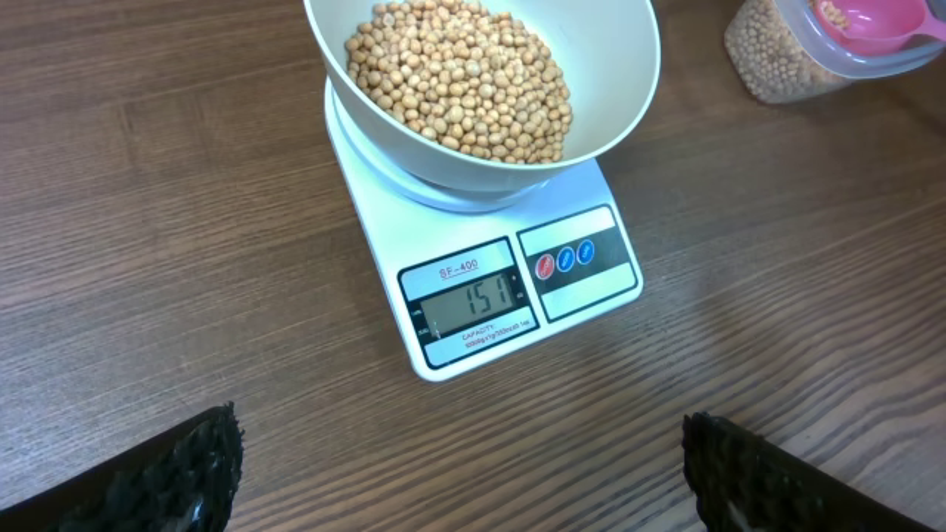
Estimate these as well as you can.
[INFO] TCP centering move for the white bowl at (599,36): Right by 2.7 in / up by 2.8 in
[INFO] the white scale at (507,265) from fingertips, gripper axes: Right by 0.8 in / down by 1.8 in / forward by 6.8 in
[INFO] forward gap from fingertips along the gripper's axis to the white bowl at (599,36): 8.8 in
